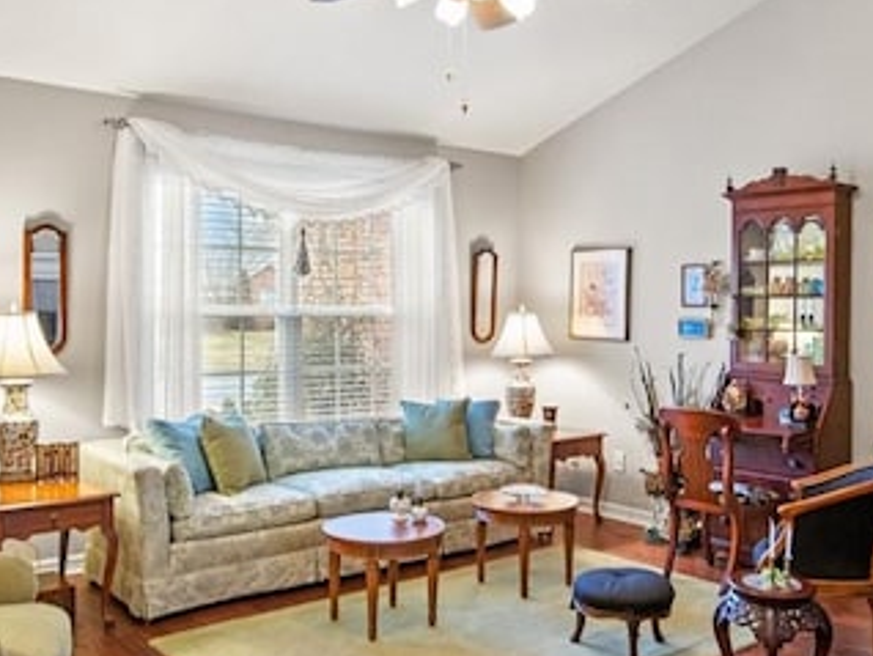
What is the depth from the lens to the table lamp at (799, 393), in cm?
489.5
